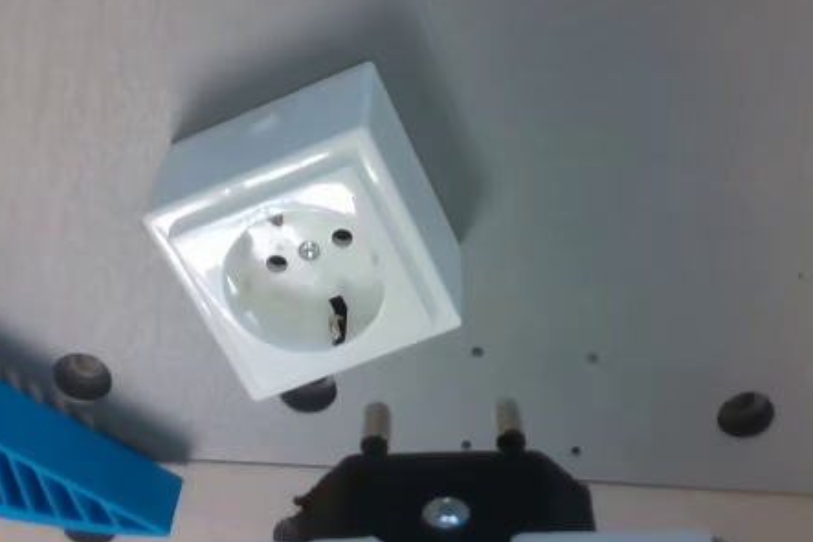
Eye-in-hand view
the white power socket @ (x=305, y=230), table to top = 5.2 cm.
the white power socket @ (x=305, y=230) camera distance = 28.5 cm.
